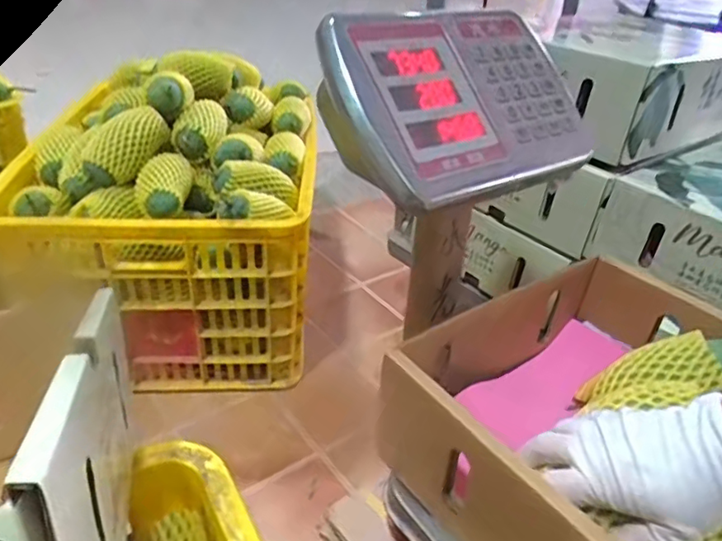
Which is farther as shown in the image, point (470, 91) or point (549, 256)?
point (549, 256)

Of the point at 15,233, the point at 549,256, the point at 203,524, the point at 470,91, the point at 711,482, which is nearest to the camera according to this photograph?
the point at 711,482

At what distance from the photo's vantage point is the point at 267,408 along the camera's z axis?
89.4 cm

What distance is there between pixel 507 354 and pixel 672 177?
1.126ft

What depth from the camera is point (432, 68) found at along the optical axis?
1.500 feet

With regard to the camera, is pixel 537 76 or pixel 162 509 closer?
pixel 162 509

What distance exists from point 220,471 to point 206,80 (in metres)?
0.709

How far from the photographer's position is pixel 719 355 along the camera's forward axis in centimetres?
45.3

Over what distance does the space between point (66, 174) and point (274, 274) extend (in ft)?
1.035

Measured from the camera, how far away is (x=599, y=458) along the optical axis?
0.338 m

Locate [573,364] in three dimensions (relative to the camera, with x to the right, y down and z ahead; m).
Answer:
(0.210, 0.093, 0.556)

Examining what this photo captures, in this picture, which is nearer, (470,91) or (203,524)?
(203,524)

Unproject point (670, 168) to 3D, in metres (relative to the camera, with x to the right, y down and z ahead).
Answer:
(0.410, -0.135, 0.745)

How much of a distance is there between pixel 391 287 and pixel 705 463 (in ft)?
2.949

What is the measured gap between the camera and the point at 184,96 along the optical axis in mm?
845

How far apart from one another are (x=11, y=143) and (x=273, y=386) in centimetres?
67.6

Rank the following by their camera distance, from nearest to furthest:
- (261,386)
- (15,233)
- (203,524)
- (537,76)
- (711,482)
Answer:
1. (711,482)
2. (203,524)
3. (537,76)
4. (15,233)
5. (261,386)

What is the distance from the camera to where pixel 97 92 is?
107.4 centimetres

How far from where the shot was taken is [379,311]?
1.143 meters

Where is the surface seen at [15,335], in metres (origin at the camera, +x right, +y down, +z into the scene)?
(-0.273, 0.051, 0.454)

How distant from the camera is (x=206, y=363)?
2.913 feet

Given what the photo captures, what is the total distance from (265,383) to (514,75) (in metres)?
0.622

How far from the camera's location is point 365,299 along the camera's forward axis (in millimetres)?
1176
